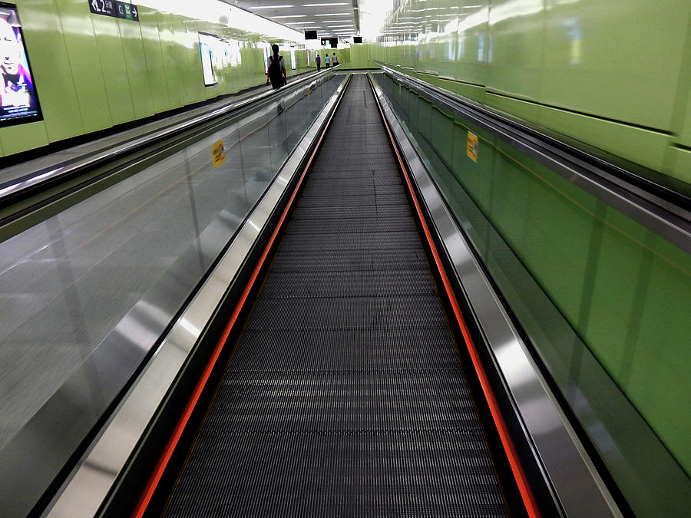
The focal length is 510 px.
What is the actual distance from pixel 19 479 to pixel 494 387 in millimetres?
2098

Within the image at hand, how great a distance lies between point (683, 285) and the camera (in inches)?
61.6

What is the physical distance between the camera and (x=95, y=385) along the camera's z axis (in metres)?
2.35

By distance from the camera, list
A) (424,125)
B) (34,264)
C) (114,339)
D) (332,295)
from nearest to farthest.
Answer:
(114,339), (332,295), (34,264), (424,125)

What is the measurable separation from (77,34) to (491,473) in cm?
1174

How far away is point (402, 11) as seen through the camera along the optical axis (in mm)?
13453

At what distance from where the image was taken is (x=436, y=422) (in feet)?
8.66

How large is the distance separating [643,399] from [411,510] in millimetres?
1020

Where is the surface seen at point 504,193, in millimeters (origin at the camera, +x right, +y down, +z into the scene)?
(1090, -452, 3477)

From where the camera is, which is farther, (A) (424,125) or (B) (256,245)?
(A) (424,125)

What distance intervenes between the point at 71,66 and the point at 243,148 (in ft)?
24.3

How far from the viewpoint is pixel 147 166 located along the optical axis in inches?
106

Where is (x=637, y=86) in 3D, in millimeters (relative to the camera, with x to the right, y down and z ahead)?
(1029, -609, 1790)

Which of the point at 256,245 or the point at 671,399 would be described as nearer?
the point at 671,399

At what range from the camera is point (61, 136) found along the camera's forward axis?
9984 millimetres

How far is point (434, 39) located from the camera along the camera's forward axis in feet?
24.7

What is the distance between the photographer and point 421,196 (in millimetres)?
5730

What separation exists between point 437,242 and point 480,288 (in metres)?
1.27

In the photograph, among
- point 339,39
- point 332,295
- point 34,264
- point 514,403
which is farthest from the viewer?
point 339,39

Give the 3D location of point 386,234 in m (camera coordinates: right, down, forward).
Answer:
(0.43, -0.26, 5.29)

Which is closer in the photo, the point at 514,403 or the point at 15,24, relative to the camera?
the point at 514,403

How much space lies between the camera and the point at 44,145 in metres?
9.48

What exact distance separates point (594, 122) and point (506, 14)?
182 centimetres
